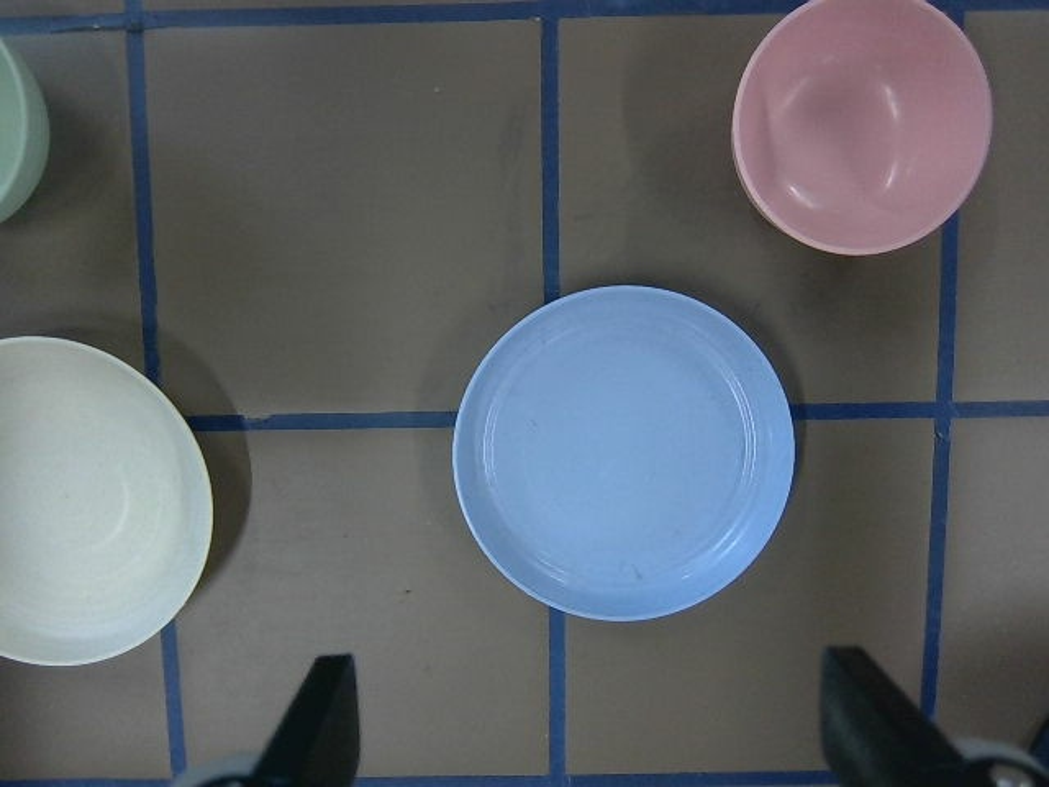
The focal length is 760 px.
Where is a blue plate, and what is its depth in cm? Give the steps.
Location: (623, 451)
Endpoints: (503, 573), (745, 331)
Span in the image = √((745 - 503)² + (573 - 331)²) = 342 px
Actual span ≈ 20.5 cm
Distance from the camera = focal length · actual span / span in the image = 760 · 20.5 / 342 = 45.6 cm
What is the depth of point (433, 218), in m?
0.46
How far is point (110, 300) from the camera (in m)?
0.46
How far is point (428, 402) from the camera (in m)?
0.47
